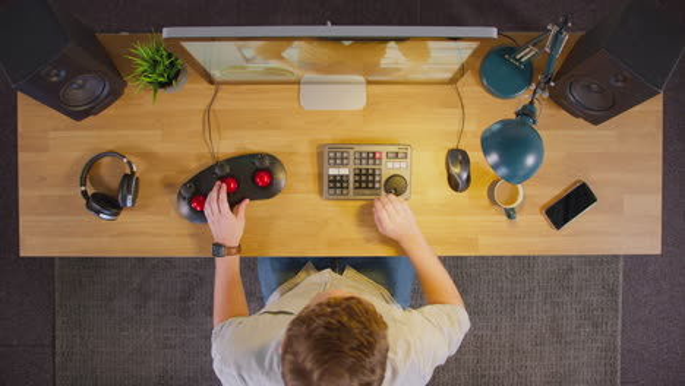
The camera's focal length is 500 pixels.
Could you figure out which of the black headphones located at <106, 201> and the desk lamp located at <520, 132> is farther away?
the black headphones
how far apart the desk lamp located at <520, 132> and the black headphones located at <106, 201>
approx. 106.9 cm
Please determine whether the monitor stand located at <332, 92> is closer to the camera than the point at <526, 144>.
no
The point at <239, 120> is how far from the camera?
approx. 138.8 cm
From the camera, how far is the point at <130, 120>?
approx. 138.8 cm
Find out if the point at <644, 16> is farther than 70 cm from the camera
yes
